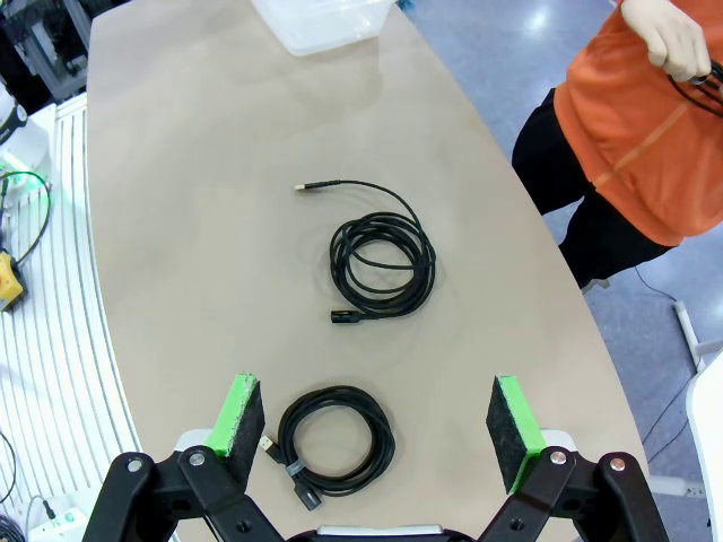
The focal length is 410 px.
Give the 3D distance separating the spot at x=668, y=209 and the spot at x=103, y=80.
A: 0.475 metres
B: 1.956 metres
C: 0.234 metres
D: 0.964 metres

D

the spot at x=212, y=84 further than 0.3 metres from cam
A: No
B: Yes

B

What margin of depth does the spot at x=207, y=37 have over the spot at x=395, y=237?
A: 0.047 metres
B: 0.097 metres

B

